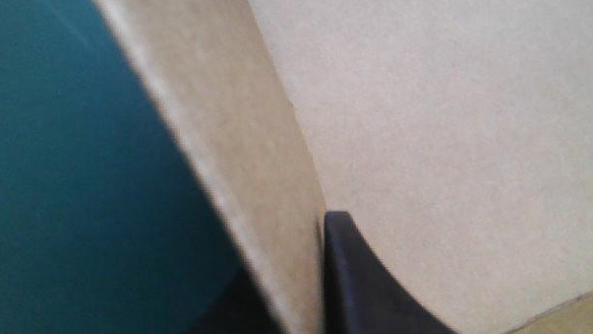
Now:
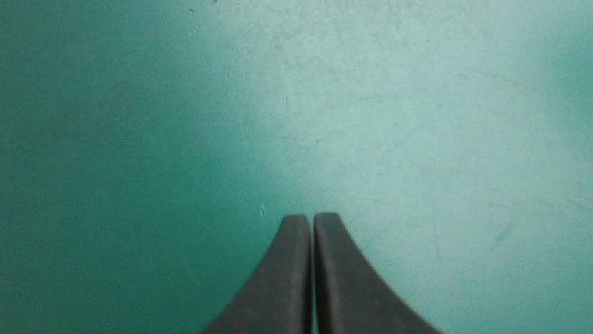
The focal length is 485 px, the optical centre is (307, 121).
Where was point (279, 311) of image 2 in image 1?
on the gripper
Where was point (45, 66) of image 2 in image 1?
out of view
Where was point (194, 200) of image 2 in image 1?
out of view
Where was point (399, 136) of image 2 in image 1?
out of view
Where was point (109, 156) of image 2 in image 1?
out of view
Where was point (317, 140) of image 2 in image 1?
out of view
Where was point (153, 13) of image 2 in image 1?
out of view
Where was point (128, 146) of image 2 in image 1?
out of view
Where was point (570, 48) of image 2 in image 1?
out of view
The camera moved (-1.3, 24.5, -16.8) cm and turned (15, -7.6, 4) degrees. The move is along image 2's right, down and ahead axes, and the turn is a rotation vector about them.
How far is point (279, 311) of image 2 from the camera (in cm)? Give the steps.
Match in image 1: it moves with the camera, so can't triangulate
Depth ≈ 7.6 cm
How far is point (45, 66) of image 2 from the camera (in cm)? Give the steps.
Match in image 1: out of view, so can't triangulate
Depth ≈ 31.1 cm
